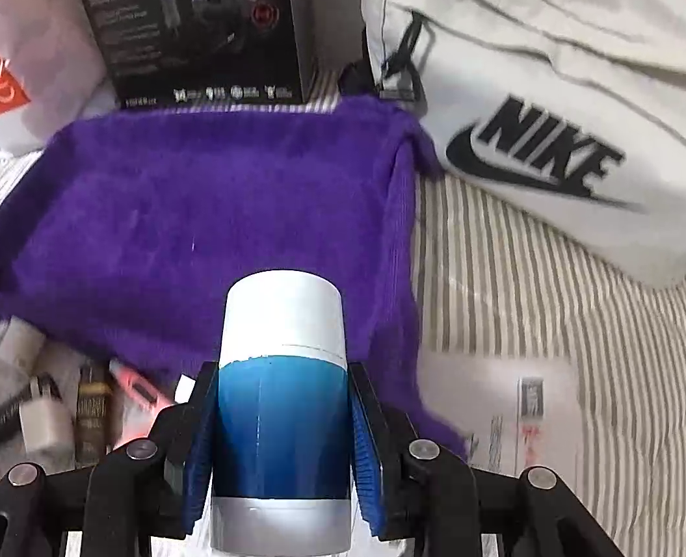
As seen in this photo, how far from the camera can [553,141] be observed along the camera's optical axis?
0.21 meters

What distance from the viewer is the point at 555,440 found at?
176 millimetres

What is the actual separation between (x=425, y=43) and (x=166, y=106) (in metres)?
0.29

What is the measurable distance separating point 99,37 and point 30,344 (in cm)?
31.0

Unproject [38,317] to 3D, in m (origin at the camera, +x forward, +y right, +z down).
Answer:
(0.189, -0.181, 0.025)

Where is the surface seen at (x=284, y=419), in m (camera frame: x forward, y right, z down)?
(0.090, -0.013, 0.033)

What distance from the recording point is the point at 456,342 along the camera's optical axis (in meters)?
0.22

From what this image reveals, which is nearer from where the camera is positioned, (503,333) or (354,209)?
(503,333)

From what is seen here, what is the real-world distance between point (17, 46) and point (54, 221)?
0.18m

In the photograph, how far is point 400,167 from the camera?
10.02 inches

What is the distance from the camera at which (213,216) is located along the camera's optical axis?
0.27 m

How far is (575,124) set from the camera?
0.20 m

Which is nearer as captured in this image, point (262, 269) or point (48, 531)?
point (48, 531)

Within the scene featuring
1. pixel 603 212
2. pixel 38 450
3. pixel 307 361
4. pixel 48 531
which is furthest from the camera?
pixel 603 212

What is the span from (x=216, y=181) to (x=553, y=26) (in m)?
0.27

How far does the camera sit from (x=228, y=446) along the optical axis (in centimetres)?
9.0

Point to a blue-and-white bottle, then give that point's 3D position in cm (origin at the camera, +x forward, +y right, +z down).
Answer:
(283, 402), at (9.1, -1.4, 3.0)

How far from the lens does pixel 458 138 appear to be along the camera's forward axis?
25.6 centimetres
